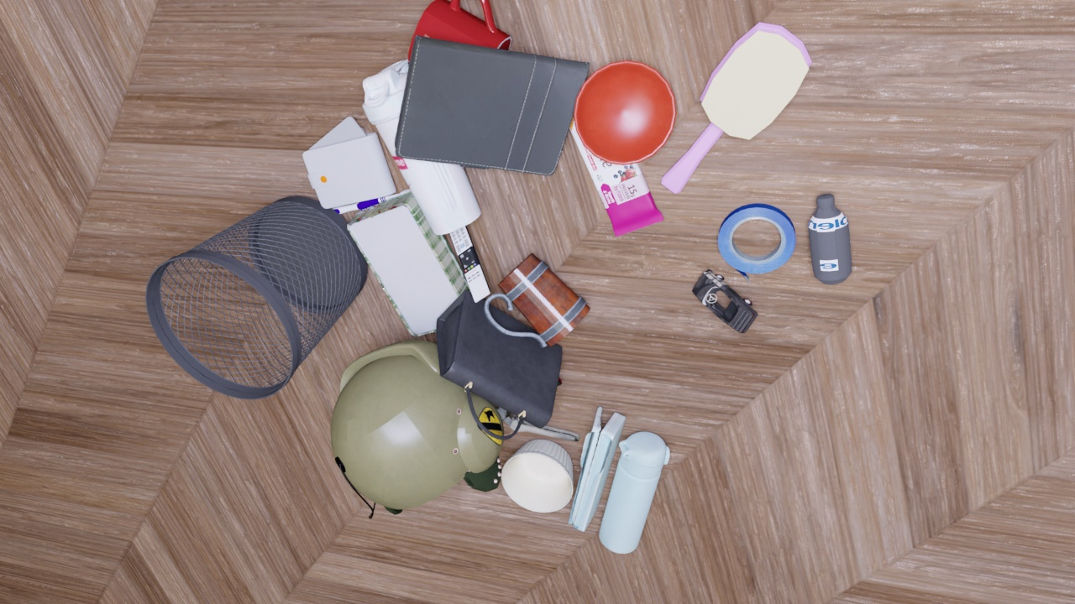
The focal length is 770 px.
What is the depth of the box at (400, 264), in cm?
111.1
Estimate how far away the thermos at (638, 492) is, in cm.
118.6
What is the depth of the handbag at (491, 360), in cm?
104.8
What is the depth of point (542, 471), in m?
1.187
